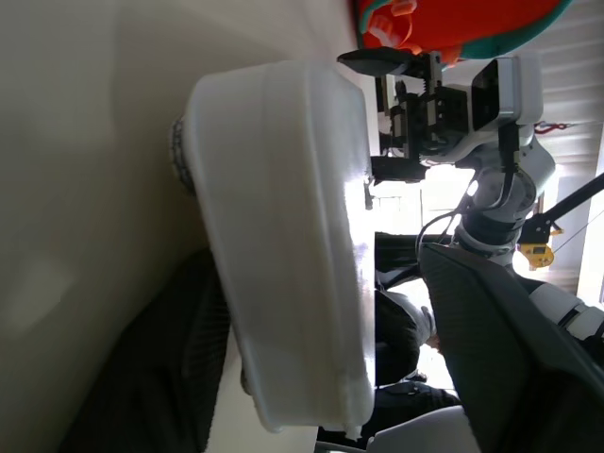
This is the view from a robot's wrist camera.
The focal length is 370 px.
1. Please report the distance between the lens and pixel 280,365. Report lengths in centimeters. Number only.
8.0
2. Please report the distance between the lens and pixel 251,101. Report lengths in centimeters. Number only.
6.4
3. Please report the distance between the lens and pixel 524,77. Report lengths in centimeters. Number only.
24.8
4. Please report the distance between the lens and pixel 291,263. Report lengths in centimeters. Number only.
6.9
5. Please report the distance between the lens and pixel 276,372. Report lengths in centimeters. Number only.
8.1
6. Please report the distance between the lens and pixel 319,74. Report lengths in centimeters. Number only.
6.4
